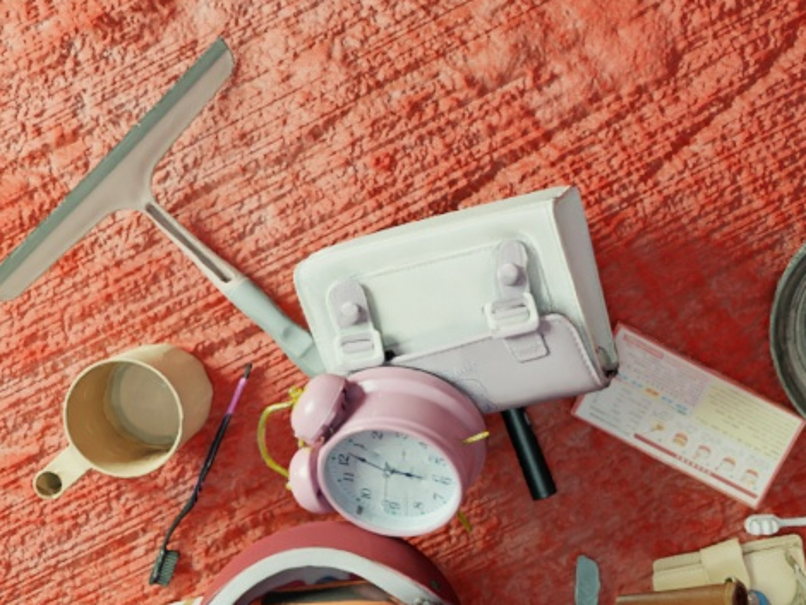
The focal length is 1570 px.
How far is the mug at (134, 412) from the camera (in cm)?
113.5
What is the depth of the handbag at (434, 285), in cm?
110.4
